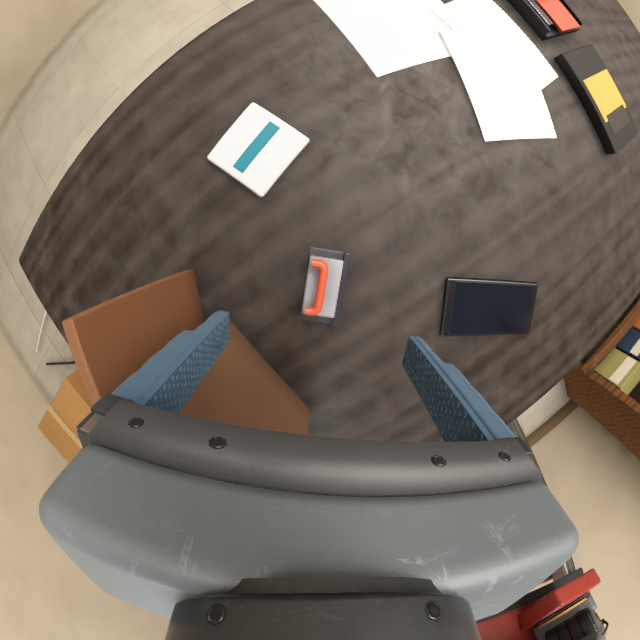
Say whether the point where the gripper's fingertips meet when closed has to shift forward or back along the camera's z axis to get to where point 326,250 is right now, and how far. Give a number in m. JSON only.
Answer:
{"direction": "forward", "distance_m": 0.127}

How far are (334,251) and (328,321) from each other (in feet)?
0.28

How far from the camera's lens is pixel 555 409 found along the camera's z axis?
1298mm

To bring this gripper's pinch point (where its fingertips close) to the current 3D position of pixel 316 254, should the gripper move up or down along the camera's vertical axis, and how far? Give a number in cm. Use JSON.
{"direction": "up", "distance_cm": 9.0}

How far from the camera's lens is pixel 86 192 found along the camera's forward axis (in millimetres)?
306

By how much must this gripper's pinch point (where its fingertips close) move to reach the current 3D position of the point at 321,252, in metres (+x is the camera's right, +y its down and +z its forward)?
(0.003, -0.092, 0.128)

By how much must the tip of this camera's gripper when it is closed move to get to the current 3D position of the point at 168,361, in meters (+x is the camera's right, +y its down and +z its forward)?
(-0.067, 0.005, -0.089)

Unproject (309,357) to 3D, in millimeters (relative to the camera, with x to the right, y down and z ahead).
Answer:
(-14, 49, 382)

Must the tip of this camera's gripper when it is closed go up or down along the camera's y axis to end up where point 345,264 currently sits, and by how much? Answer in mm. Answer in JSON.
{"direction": "up", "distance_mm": 78}

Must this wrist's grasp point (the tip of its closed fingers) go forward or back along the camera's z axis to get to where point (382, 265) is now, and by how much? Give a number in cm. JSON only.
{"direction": "forward", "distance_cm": 13.8}

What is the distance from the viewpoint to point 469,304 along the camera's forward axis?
352 mm

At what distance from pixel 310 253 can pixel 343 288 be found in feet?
0.18

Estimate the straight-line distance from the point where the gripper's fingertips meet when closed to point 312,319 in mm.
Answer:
153

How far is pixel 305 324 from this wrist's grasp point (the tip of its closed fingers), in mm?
161

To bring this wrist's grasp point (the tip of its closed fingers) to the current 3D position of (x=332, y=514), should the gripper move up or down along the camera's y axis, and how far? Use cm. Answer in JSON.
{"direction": "down", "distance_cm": 2.5}

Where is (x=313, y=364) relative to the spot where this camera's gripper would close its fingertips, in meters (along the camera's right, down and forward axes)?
(-0.007, 0.045, 0.177)

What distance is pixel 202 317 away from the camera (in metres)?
0.35

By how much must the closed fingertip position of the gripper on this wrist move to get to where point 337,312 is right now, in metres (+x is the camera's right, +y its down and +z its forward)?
(0.022, -0.023, 0.142)

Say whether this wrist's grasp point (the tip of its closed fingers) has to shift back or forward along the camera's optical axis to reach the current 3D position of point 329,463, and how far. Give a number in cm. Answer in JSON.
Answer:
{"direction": "back", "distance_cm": 14.2}
